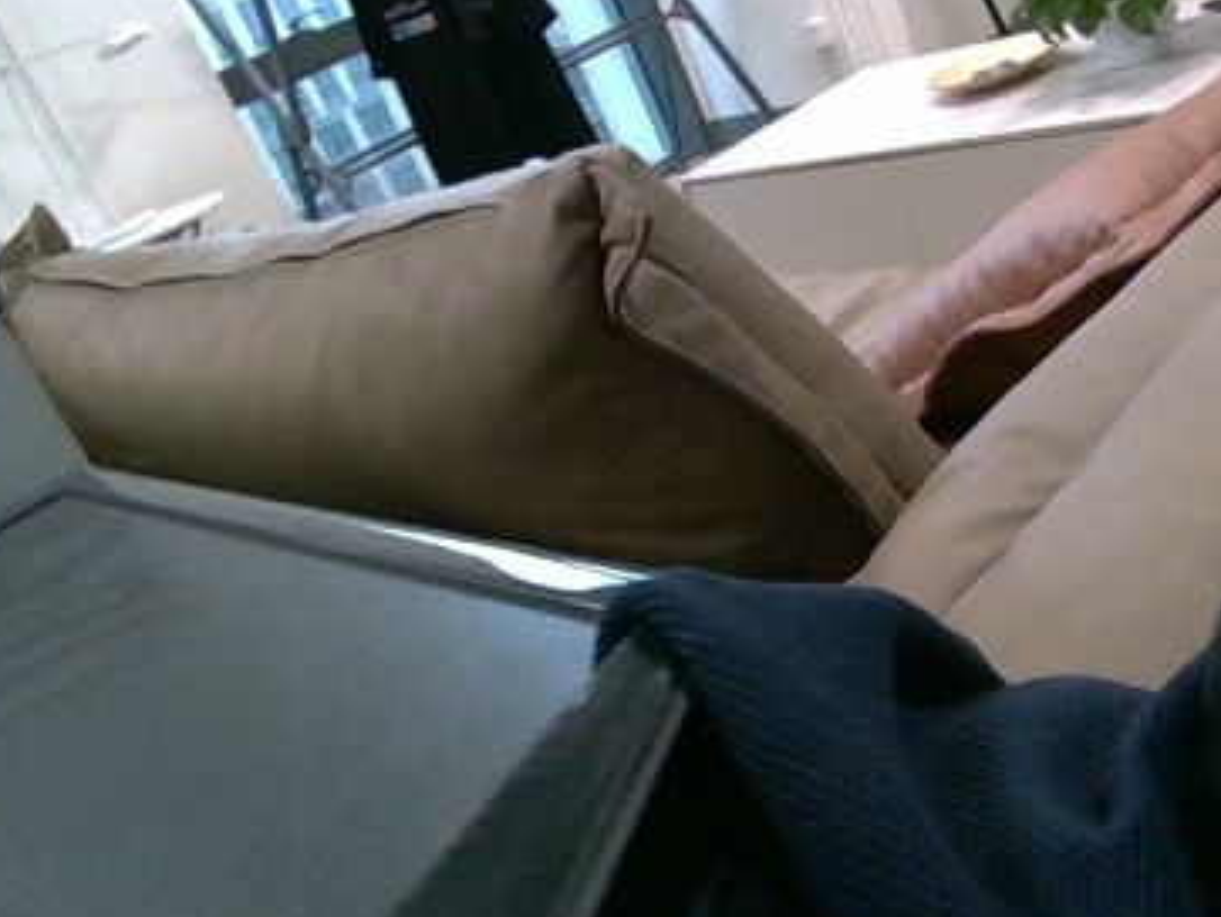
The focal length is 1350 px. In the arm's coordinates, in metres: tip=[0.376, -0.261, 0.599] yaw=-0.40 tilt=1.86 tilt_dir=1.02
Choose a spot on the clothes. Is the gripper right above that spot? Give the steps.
Clothes: pixel (986, 878)
Spot straight below the gripper: (978, 686)
Offset right in the image ≈ -0.004 m
Offset up in the image ≈ -0.017 m
Image right, in the arm's axes = (cos(yaw), sin(yaw)) = (cos(-0.40), sin(-0.40)) = (0.921, -0.389)
Image up, in the arm's axes = (-sin(yaw), cos(yaw)) = (0.389, 0.921)
Move = offset right × image right + offset up × image up = -0.004 × (0.921, -0.389) + (-0.017) × (0.389, 0.921) = (-0.010, -0.014) m
New position = tip + move = (0.376, -0.261) + (-0.010, -0.014) = (0.366, -0.275) m
Distance to move = √((-0.010)² + (-0.014)²) = 0.017 m
Lined up (within 0.02 m)? 0.017 < 0.02, so yes
